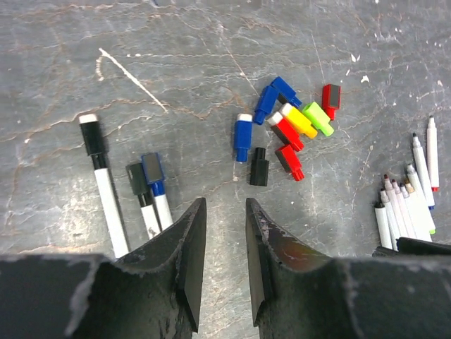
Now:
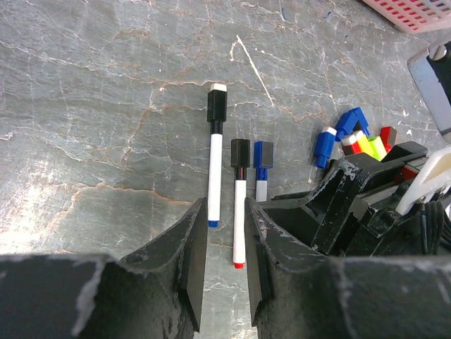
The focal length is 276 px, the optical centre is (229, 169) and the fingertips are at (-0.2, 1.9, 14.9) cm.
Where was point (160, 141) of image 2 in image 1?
[42, 194]
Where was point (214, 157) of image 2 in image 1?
[104, 193]
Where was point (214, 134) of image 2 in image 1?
[96, 170]
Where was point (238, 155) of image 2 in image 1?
[134, 181]
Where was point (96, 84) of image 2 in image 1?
out of view
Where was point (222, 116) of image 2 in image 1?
[98, 149]
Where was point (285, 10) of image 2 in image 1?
out of view
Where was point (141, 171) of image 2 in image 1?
[30, 230]
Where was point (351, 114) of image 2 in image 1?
[269, 88]
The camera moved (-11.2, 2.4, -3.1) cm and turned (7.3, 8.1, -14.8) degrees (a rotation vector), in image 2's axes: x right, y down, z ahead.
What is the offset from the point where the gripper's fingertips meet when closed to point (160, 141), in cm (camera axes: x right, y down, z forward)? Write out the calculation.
In image 1: (42, 194)
Lens distortion: small
With the camera's turn undone = (42, 194) rotated by (-7.3, -8.1, 14.8) degrees = (-28, 174)
Shift in x = -28 - 160 = -188 px
Pixels from centre = -28 - 229 = -257 px
Depth = (focal length × move right - pixels from centre × move ahead) / shift = (276 × (-11.2) - (-257) × (-3.1)) / (-188) = (-3091.2 - 796.7) / (-188) = -3887.9 / (-188) = 20.7 cm
Right of the camera = (x - centre x) × depth / focal length = (160 - 229) × 20.7 / 276 = -5.2 cm
Down from the camera = (y - centre y) × depth / focal length = (141 - 169) × 20.7 / 276 = -2.1 cm
Offset = (right, down, depth) - fingertips = (-5.2, -2.1, 20.7) - (-0.2, 1.9, 14.9) = (-5.0, -4.0, 5.8) cm
Between the fingers? no
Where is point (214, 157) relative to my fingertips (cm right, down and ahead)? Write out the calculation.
In image 1: (104, 193)
Lens distortion: small
With the camera's turn undone = (104, 193) rotated by (-7.3, -8.1, 14.8) degrees = (45, 191)
Shift in x = 45 - 214 = -169 px
Pixels from centre = 45 - 229 = -184 px
Depth = (focal length × move right - pixels from centre × move ahead) / shift = (276 × (-11.2) - (-184) × (-3.1)) / (-169) = (-3091.2 - 570.4) / (-169) = -3661.6 / (-169) = 21.7 cm
Right of the camera = (x - centre x) × depth / focal length = (214 - 229) × 21.7 / 276 = -1.2 cm
Down from the camera = (y - centre y) × depth / focal length = (157 - 169) × 21.7 / 276 = -0.9 cm
Offset = (right, down, depth) - fingertips = (-1.2, -0.9, 21.7) - (-0.2, 1.9, 14.9) = (-1.0, -2.8, 6.8) cm
Between the fingers? no
